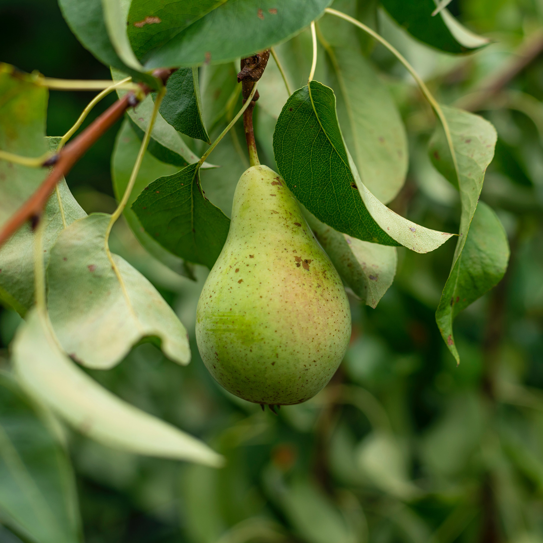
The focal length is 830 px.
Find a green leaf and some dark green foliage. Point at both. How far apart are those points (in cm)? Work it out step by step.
Green leaf: at (470, 186), depth ~ 34.3 cm
Dark green foliage: at (321, 164), depth ~ 31.4 cm
Gap across the image ~ 6.4 cm
Depth gap = 34.3 - 31.4 = 2.9 cm
Distance = sqrt(gap across the image**2 + depth gap**2) = sqrt(6.4**2 + 2.9**2) = 7.0 cm
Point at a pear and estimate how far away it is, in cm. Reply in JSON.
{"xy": [271, 301], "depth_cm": 30.0}
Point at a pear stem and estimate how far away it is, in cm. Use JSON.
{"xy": [251, 134], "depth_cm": 34.1}
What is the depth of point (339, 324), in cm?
31.2
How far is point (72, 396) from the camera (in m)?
0.248
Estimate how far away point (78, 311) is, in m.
0.292
